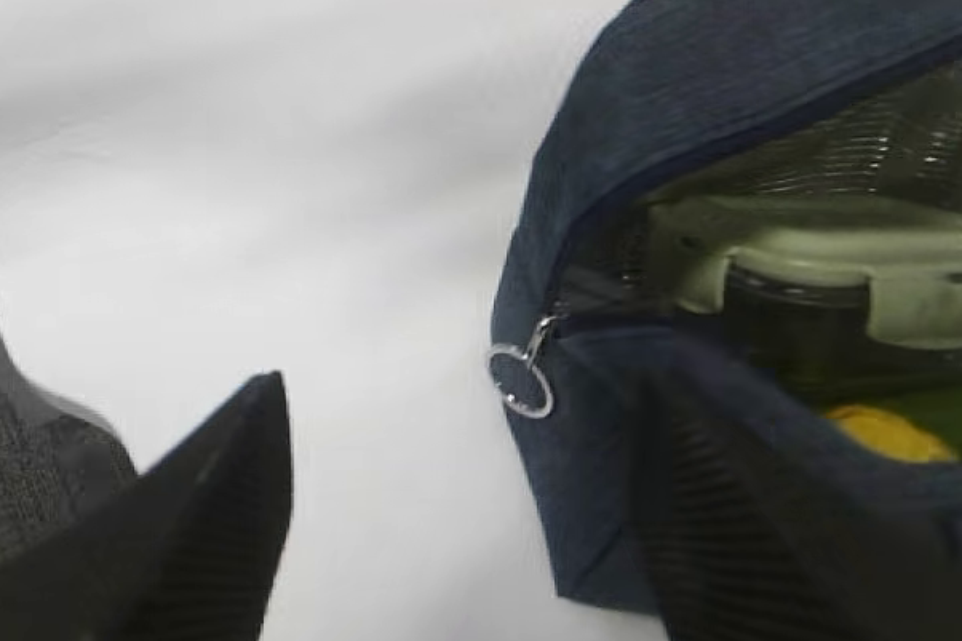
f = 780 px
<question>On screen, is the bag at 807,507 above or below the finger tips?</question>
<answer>below</answer>
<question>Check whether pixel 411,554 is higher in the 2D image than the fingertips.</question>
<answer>no</answer>
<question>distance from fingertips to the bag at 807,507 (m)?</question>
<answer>0.053 metres</answer>
